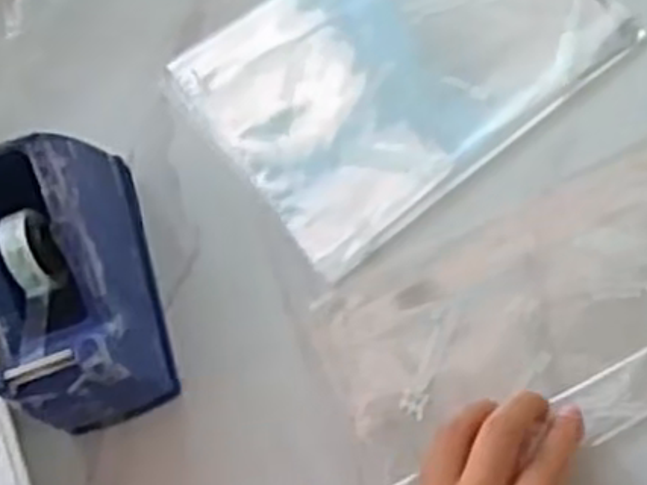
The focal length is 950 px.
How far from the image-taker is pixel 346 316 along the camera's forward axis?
19.98 inches

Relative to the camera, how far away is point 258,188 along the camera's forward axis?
544 millimetres

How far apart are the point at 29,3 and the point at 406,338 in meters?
0.299

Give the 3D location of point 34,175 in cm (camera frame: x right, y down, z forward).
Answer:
(-12.7, -3.3, 48.1)

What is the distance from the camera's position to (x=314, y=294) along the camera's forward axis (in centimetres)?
51.5

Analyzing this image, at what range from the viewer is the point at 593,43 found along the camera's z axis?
52.4 cm

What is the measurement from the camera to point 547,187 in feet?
1.661

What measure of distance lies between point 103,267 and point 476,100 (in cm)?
20.9

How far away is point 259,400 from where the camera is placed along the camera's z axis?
50.9cm

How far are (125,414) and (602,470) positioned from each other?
24.0cm

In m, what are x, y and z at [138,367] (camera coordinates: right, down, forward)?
(-0.081, 0.057, 0.484)

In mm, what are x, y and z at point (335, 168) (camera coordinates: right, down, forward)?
(10, -41, 535)

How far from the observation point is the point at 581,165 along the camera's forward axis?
1.667 ft

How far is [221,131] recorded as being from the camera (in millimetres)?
561

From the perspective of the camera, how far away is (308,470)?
49.2 cm
